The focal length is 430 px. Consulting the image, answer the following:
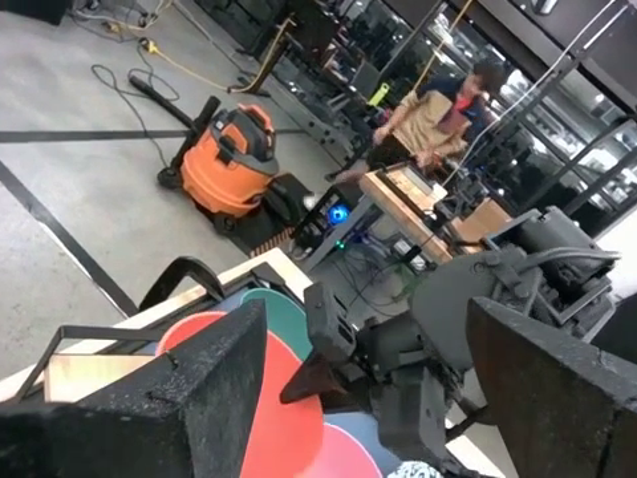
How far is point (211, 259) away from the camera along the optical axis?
205.3 centimetres

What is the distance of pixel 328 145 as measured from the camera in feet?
14.950

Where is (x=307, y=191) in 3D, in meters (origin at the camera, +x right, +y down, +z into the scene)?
(-0.078, -0.336, 3.088)

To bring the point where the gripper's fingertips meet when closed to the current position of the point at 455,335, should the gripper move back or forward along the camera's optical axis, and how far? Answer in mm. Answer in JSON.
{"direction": "forward", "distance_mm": 156}

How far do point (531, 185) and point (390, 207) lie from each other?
93.59 inches

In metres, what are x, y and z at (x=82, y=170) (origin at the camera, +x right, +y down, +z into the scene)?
(-1.044, -0.303, 1.925)

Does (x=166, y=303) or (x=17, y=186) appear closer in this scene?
(x=166, y=303)

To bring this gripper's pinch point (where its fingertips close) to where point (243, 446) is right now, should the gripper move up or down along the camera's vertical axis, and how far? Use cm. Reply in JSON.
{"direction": "down", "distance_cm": 2.1}

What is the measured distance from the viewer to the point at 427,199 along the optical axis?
214.2cm

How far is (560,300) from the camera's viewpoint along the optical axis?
0.295 metres

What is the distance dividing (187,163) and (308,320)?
79.12 inches

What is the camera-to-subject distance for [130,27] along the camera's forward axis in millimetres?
3310

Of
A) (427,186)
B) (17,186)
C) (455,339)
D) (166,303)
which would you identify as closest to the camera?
(455,339)

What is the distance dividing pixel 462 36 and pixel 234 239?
272.7 centimetres

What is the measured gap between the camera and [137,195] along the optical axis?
203.8 cm

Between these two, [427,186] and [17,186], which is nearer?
[17,186]

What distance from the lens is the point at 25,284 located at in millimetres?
1372

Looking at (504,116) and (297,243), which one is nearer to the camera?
(297,243)

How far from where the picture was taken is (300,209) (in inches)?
103.91

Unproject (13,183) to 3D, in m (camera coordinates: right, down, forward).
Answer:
(-1.142, -0.207, 1.629)

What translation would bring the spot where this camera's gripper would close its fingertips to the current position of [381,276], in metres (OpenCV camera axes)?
(0.385, 0.218, 2.587)

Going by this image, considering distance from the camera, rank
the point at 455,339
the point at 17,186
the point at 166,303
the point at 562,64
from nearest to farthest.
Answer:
the point at 455,339 → the point at 166,303 → the point at 17,186 → the point at 562,64

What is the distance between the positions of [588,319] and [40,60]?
9.279 ft

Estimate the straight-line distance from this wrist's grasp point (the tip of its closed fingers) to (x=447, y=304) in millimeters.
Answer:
178

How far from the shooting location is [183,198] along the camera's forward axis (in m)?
2.267

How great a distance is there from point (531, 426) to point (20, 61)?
2.795 meters
